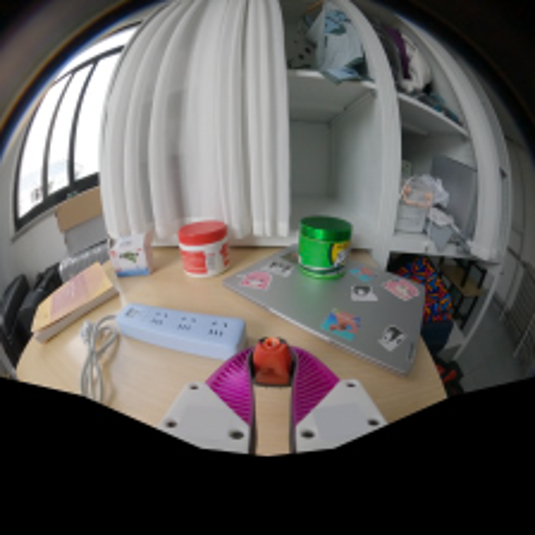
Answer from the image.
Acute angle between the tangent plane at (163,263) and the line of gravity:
90 degrees
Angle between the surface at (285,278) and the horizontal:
2 degrees
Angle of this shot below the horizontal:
29 degrees
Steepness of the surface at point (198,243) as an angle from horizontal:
87 degrees
